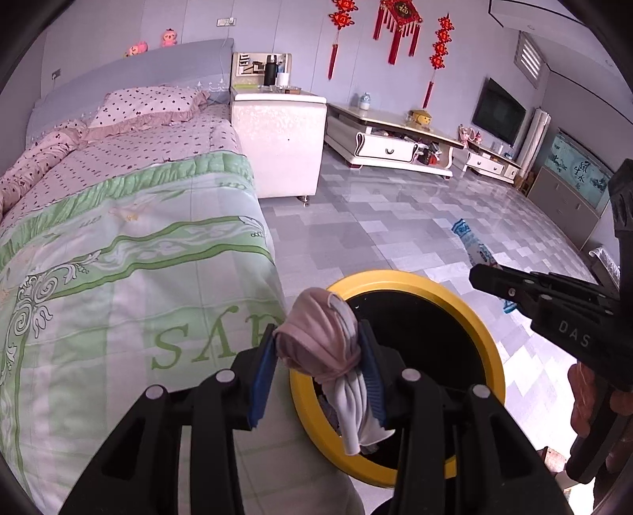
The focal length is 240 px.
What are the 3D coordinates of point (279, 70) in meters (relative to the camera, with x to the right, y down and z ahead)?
(-0.282, -1.520, 1.375)

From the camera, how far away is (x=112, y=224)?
0.356m

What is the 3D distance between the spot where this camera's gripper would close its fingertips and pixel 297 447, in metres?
0.138

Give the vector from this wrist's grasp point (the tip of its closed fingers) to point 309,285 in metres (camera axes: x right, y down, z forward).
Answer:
(-0.027, 0.023, 0.812)

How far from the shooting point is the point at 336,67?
168.9 cm

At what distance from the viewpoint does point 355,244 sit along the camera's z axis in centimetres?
116.8

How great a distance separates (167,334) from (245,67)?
197.7cm

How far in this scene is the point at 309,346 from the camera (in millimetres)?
102

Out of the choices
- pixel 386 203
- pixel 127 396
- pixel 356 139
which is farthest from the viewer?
pixel 356 139

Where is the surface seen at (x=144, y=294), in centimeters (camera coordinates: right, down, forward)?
(-22.9, 3.3, 26.3)

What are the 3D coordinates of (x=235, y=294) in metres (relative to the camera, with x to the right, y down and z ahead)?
(-0.099, 0.029, 0.287)

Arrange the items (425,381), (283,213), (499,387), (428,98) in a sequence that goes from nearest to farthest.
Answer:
(425,381)
(499,387)
(283,213)
(428,98)

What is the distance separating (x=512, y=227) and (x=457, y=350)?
95.94 inches

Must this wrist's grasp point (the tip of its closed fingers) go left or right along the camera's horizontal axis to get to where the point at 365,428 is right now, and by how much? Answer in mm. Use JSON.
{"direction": "right", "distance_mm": 25}

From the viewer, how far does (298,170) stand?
1.194m

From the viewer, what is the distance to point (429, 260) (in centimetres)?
117.8

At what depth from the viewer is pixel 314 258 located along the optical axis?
1.050 m

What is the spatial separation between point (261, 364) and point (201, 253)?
0.284 m

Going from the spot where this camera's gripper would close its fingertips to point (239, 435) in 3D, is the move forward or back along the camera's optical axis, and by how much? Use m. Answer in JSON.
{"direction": "forward", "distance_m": 0.045}

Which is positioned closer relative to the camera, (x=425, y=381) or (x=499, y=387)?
(x=425, y=381)

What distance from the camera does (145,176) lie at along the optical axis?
49.5 cm

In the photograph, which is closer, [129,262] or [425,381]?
[425,381]

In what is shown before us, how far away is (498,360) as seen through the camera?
0.241 meters

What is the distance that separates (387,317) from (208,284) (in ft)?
0.831

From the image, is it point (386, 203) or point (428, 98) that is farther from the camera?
point (428, 98)

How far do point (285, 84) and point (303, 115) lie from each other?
0.539 metres

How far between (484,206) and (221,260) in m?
2.550
